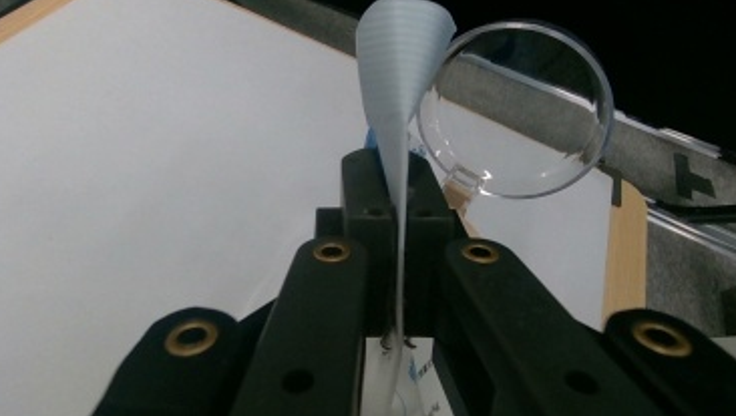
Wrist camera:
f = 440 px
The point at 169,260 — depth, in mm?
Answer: 271 millimetres
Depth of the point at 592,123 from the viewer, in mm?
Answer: 179 millimetres
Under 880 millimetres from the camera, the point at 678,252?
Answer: No
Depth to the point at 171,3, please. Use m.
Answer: 0.399 metres
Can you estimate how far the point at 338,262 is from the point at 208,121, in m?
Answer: 0.296 metres
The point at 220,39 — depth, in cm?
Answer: 38.6 centimetres
